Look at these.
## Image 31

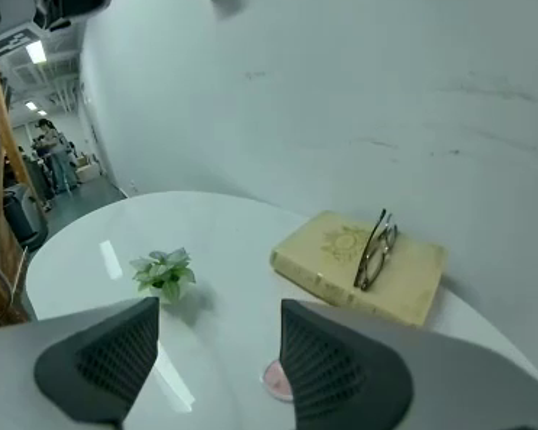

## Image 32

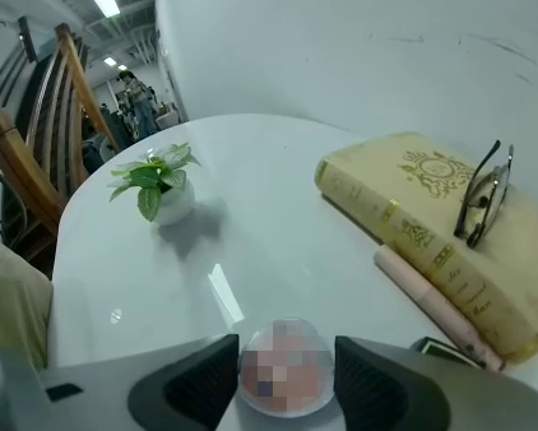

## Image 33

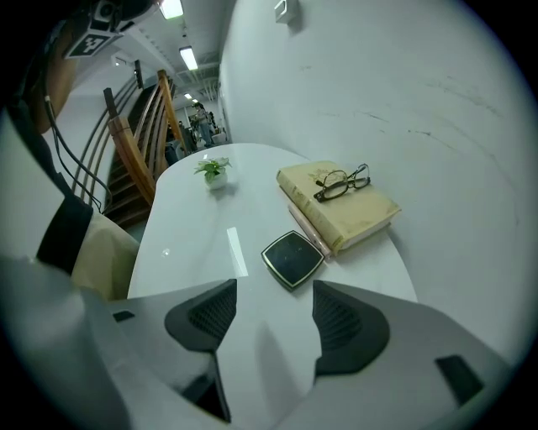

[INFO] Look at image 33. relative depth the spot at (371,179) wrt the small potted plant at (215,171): -5.8 centimetres
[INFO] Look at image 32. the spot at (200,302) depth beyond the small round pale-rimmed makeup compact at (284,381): 5.6 centimetres
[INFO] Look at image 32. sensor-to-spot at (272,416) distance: 7.3 centimetres
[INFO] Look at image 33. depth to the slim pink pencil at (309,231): 19.2 centimetres
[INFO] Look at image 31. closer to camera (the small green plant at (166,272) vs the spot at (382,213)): the small green plant at (166,272)
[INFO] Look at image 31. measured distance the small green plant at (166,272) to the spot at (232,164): 40.0 centimetres
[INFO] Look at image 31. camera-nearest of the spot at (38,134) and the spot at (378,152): the spot at (378,152)
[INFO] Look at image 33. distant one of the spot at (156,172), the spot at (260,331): the spot at (156,172)
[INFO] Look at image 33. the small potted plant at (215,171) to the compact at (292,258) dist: 25.8 centimetres
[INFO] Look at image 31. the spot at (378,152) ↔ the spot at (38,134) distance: 529.1 centimetres
